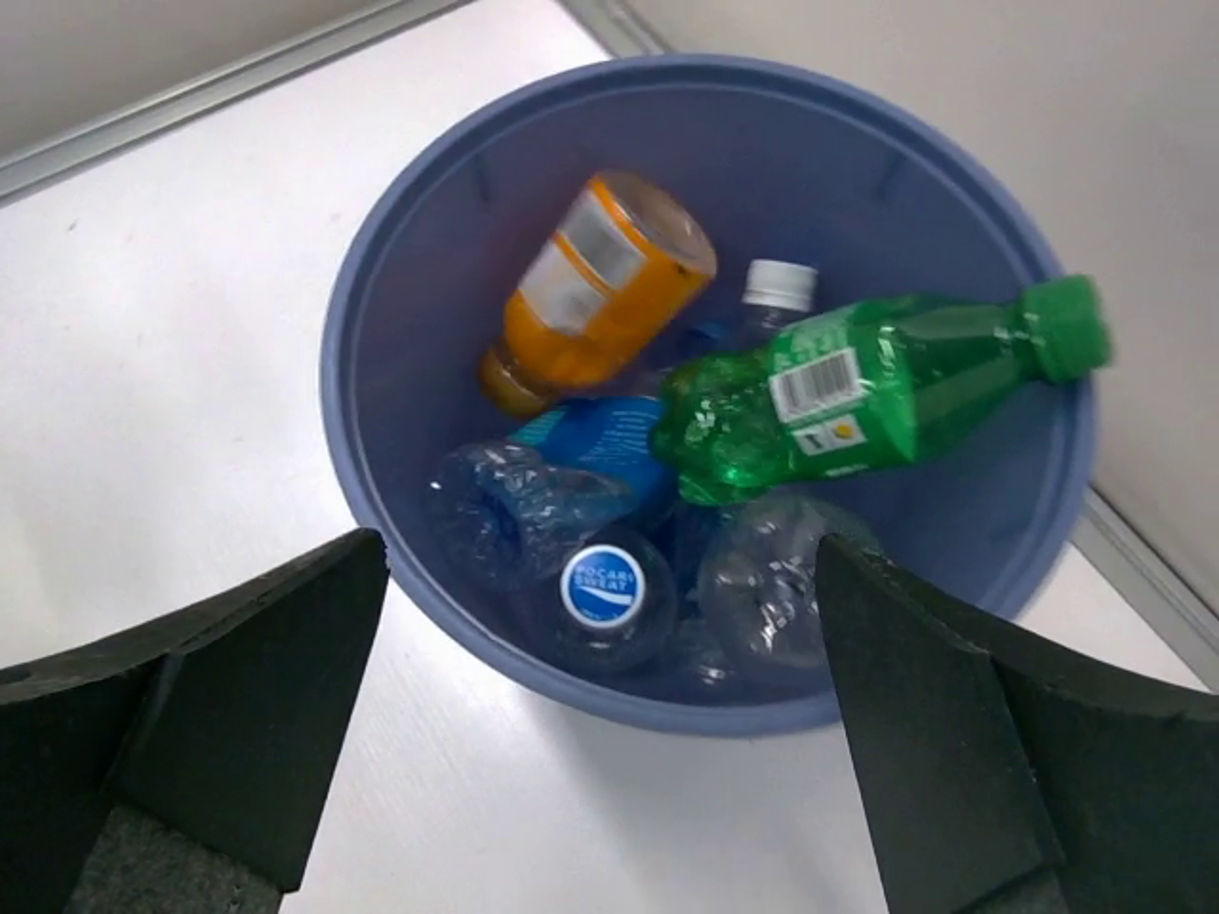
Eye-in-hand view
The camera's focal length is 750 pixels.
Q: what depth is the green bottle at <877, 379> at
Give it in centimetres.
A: 23.1 centimetres
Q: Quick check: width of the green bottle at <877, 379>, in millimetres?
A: 54 millimetres
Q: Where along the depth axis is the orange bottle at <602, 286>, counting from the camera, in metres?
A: 0.292 metres
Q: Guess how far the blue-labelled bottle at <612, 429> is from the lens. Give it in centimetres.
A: 31.9 centimetres
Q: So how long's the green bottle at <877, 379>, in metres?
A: 0.158 metres
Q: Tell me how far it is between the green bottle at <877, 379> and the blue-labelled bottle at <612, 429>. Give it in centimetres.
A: 12.2 centimetres
